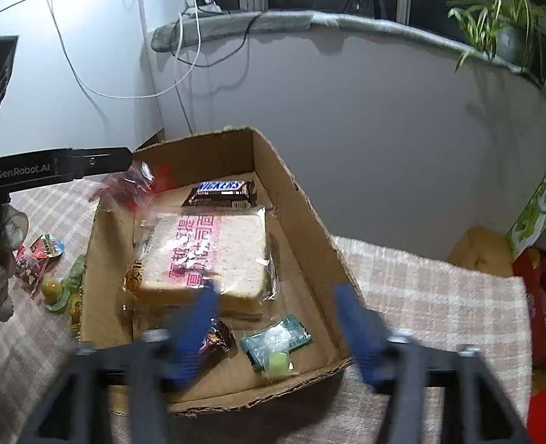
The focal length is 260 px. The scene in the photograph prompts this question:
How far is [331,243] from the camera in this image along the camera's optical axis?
161 mm

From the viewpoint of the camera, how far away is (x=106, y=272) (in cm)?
17.2

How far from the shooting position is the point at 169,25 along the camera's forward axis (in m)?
0.465

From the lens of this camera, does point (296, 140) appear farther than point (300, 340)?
Yes

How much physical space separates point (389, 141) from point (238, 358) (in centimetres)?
52.7

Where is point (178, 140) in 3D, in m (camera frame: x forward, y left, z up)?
(0.262, 0.105, 0.091)

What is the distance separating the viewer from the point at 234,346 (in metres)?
0.167

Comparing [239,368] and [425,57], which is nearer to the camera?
[239,368]

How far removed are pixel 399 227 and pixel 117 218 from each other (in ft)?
2.212

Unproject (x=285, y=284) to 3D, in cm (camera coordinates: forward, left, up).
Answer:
(20.5, -1.0, -5.1)

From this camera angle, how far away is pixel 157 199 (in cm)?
28.3

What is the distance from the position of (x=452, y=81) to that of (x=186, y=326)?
1.873 ft

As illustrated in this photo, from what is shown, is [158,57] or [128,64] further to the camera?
[158,57]

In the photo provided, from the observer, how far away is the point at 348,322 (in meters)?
0.093

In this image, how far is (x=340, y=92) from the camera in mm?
479

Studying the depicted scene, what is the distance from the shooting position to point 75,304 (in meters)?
0.180

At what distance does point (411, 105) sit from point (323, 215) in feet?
1.311

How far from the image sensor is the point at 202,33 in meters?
0.460

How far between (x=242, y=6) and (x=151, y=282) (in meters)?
1.305

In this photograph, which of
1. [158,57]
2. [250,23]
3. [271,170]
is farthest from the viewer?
[158,57]

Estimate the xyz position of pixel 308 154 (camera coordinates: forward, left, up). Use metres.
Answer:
(0.614, -0.088, 0.167)

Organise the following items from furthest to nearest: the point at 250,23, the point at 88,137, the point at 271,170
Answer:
the point at 88,137 → the point at 250,23 → the point at 271,170

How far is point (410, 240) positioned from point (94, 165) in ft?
2.485
